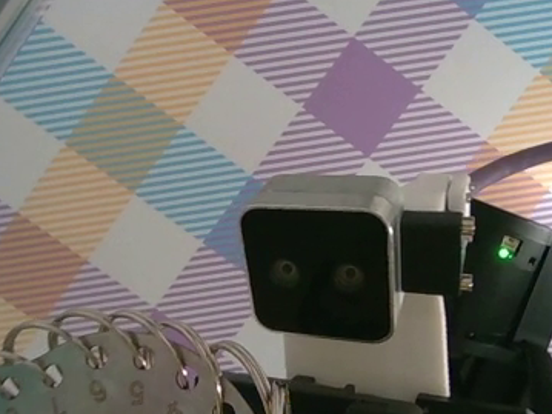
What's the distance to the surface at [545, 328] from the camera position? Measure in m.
Depth: 0.254 metres.
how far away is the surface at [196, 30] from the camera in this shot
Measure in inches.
Roughly 24.2 inches from the viewpoint.
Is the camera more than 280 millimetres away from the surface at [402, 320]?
No.
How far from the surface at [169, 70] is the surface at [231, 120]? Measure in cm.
It's about 8.0 centimetres.
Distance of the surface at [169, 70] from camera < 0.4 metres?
No.
